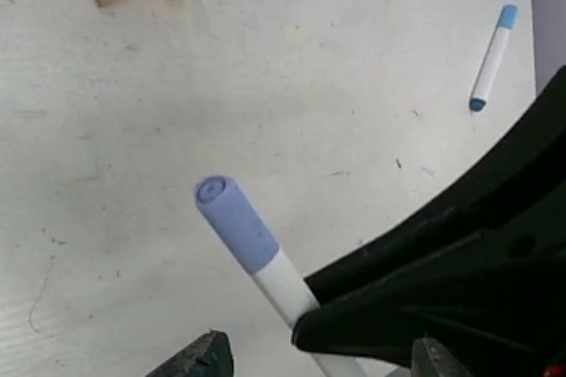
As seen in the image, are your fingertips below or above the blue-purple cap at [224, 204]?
below
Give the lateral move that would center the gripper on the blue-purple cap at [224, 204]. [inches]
left 1.1 inches
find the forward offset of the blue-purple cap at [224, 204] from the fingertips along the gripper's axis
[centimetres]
4.5 centimetres
